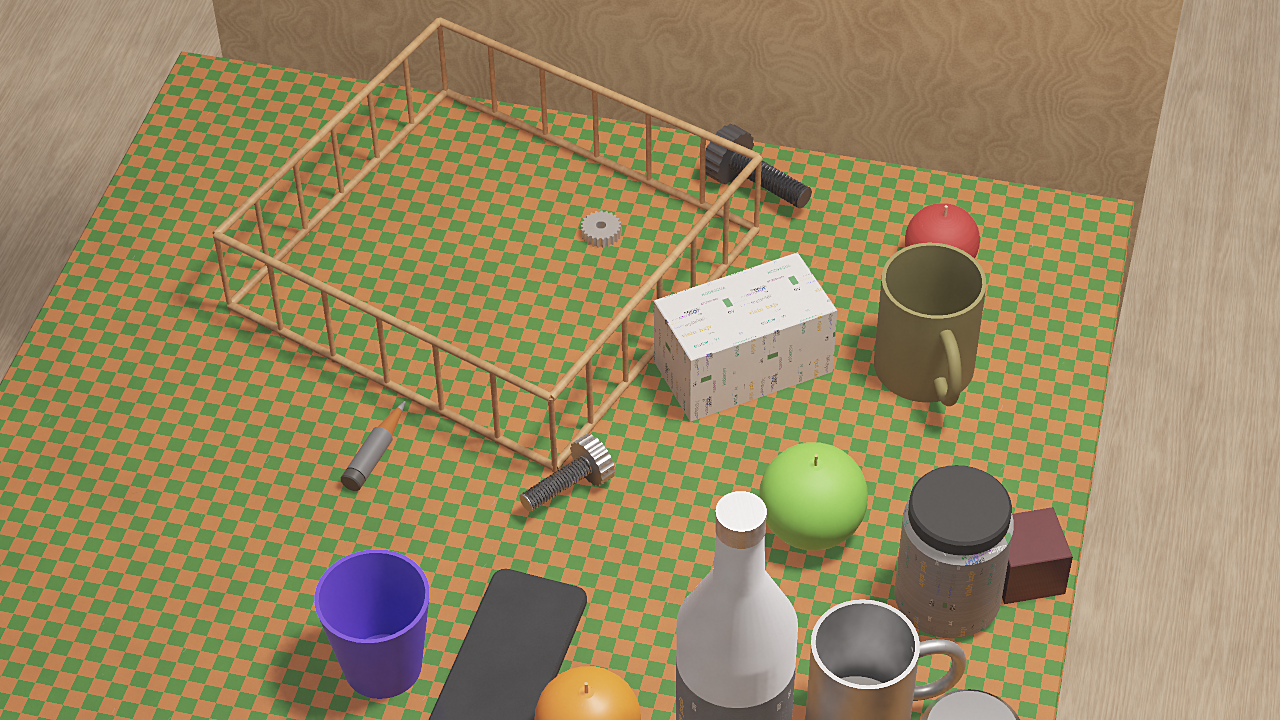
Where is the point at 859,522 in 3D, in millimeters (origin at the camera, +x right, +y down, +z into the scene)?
(159, 118, 1779)

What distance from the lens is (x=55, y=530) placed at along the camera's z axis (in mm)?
1824

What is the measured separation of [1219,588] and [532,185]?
1.131 metres

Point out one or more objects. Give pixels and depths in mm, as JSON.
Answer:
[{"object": "gear", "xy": [601, 229], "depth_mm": 2011}, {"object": "block", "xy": [1037, 557], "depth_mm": 1742}]

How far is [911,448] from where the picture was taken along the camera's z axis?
186.8cm

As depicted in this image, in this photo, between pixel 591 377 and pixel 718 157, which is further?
pixel 718 157

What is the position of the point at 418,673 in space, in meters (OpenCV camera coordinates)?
(-0.156, 0.220, 1.728)

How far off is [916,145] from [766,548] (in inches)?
20.73

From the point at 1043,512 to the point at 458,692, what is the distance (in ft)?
1.436

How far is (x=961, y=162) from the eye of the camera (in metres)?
2.190

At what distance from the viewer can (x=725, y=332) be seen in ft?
6.073

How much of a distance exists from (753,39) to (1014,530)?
0.580m

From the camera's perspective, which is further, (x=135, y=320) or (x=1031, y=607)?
(x=135, y=320)

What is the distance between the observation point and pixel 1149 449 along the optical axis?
2.939 m

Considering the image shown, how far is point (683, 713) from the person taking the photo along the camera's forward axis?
157.7cm

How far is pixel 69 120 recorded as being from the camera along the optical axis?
10.954 ft

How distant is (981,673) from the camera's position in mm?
1732

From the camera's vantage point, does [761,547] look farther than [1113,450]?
No
